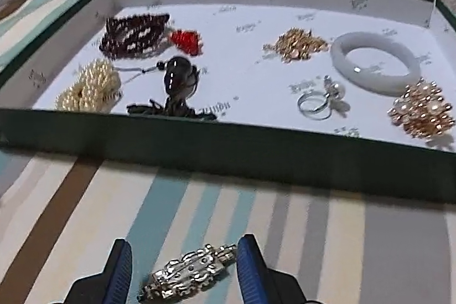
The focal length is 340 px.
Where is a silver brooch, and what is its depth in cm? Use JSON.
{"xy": [190, 274], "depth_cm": 13.1}
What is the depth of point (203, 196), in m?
0.159
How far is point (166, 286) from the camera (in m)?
0.128
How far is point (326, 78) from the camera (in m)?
0.180
